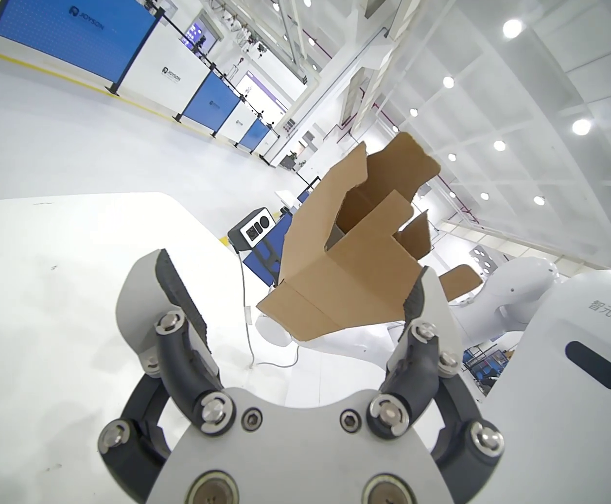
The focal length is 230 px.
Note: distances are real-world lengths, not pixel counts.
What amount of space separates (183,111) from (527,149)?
603.7 cm

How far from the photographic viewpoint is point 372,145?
6928 millimetres

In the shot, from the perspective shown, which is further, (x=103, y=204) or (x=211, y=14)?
(x=211, y=14)

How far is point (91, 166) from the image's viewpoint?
158.8cm

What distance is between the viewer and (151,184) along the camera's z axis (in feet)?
6.668

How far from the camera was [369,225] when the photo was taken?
141mm

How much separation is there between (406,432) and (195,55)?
4.743 meters

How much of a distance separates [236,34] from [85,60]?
4476mm

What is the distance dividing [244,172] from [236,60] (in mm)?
3309

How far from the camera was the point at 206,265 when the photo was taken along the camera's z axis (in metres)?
0.594

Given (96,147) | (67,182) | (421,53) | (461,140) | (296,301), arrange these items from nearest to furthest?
(296,301)
(67,182)
(96,147)
(421,53)
(461,140)

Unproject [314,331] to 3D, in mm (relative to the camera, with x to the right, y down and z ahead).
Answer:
(10, 89, 259)

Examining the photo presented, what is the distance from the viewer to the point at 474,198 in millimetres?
6334

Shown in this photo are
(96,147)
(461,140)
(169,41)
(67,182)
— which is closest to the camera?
(67,182)

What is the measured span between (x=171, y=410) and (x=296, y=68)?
297.69 inches

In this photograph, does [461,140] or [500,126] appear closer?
[500,126]

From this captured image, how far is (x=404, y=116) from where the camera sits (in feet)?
20.950

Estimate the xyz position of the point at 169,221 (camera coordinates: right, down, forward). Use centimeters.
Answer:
(-36.6, -8.3, 61.2)

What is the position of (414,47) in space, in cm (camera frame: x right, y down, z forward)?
(203.1, -379.4, 420.9)

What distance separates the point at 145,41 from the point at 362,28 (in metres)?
3.878

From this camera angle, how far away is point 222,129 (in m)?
5.009

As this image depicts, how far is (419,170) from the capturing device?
16.2 cm

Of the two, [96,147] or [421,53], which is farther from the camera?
[421,53]
